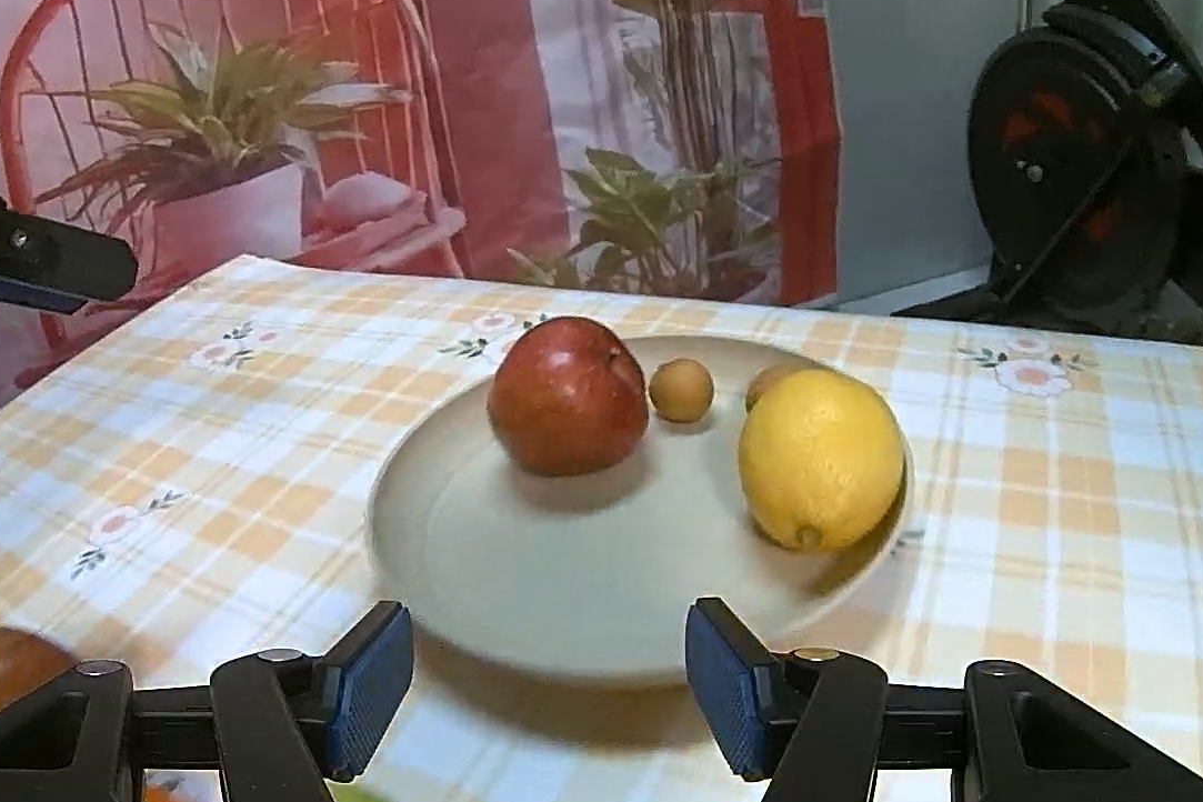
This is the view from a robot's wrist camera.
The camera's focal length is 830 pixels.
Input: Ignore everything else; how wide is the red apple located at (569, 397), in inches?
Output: Somewhere near 2.4 in.
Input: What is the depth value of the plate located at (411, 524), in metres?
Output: Looks like 0.312 m.
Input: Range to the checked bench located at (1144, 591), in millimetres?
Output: It's about 224 mm away.
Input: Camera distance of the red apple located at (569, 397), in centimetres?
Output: Roughly 30.3 cm.
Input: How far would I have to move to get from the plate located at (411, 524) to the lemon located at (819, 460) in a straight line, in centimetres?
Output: Around 15.3 cm.
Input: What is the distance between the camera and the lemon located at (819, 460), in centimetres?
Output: Its depth is about 25.2 cm.
